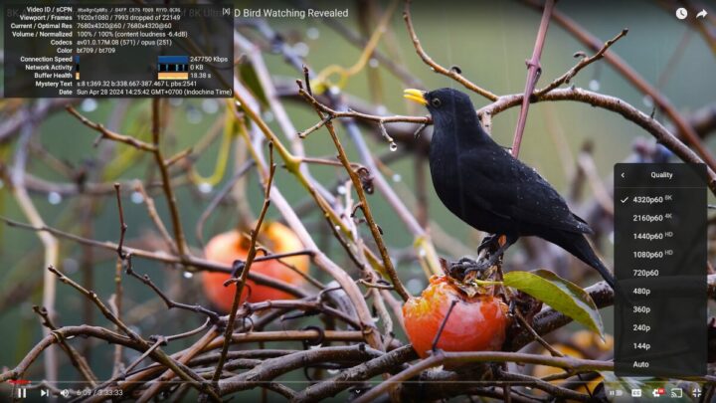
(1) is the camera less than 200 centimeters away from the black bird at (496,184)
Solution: yes
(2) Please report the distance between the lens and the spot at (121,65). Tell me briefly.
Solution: Depth: 96.9 centimeters.
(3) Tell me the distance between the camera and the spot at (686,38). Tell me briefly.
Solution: 97.3 centimeters, roughly.
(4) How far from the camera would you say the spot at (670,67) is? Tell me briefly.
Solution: Depth: 98.2 centimeters.
